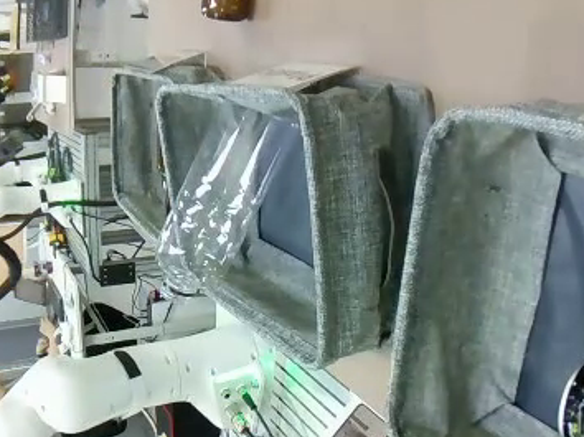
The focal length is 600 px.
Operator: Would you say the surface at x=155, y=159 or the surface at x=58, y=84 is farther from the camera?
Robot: The surface at x=58, y=84
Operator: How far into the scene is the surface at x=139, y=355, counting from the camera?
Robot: 95.8 centimeters
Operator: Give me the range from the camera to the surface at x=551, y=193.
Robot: 33.9 centimeters
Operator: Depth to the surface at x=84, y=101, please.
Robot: 241.9 centimeters
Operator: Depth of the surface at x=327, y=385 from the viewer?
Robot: 84.0 centimeters
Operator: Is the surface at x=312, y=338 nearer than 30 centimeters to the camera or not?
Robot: No
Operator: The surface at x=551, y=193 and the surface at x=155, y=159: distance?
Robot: 74.6 centimeters
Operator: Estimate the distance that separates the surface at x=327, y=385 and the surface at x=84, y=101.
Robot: 198.3 centimeters
